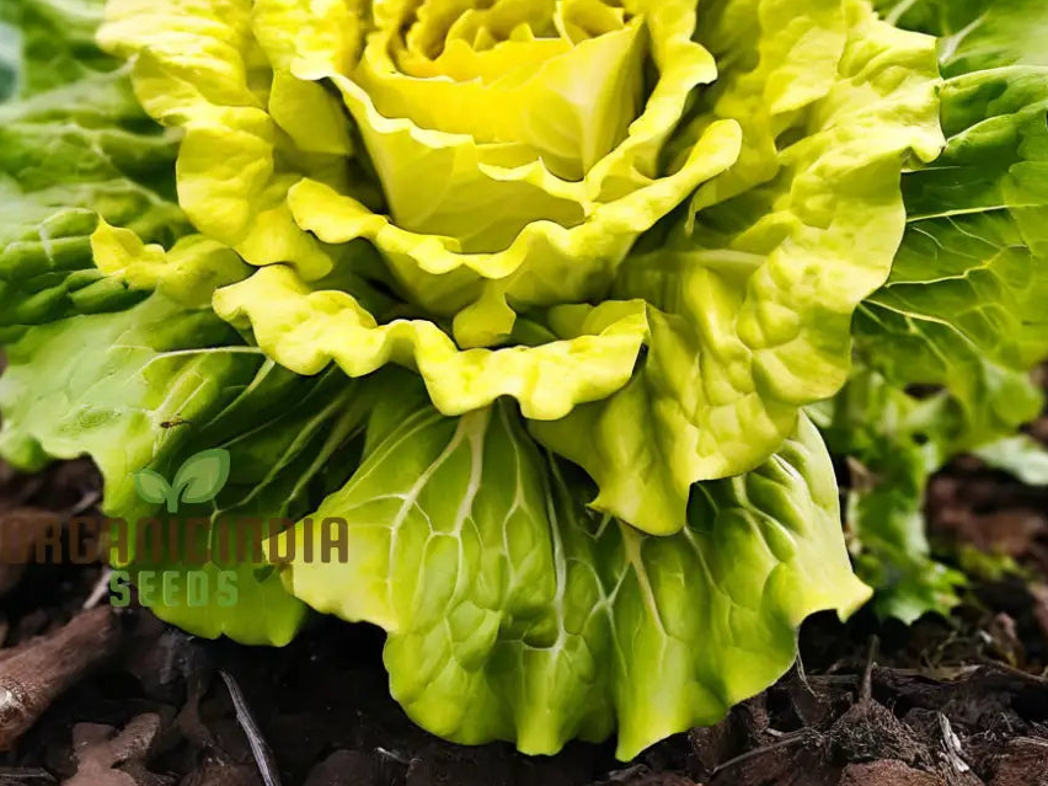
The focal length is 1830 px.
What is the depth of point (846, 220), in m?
0.459
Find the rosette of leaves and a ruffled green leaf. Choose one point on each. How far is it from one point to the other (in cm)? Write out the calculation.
Rosette of leaves: at (538, 190), depth ≈ 48.7 cm
Ruffled green leaf: at (568, 583), depth ≈ 48.6 cm
Offset in the image plane ≈ 10.5 cm
Depth offset = 48.7 - 48.6 = 0.1 cm
Straight-line distance = √(offset in the image plane² + depth offset²) = √(10.5² + 0.1²) = 10.5 cm
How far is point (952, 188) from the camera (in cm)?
49.2
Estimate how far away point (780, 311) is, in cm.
45.5
